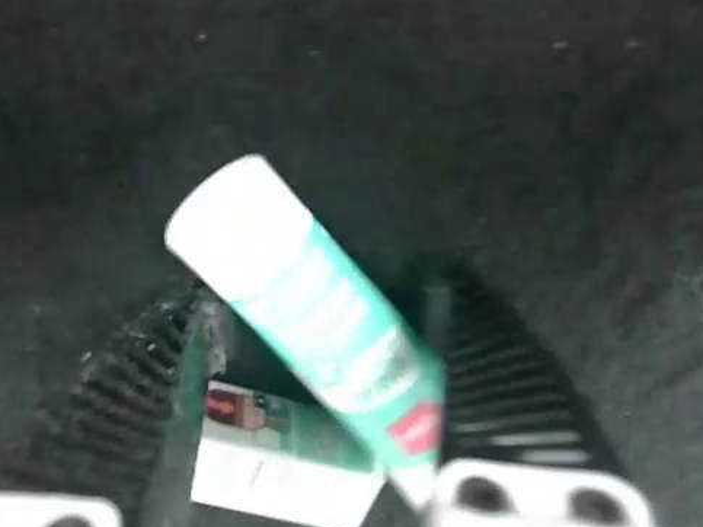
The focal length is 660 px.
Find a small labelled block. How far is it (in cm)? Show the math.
Location: (271, 463)
Edges: (277, 519), (302, 405)
Span in the image = sqrt((302 - 277)**2 + (519 - 405)**2) = 117 px
Physical span ~ 2.2 cm
Distance = focal length * physical span / span in the image = 660 * 2.2 / 117 = 12.4 cm
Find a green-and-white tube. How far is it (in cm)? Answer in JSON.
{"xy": [271, 252], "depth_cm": 11.4}
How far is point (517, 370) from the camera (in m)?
0.099
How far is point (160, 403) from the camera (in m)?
0.097
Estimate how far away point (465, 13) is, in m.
0.104
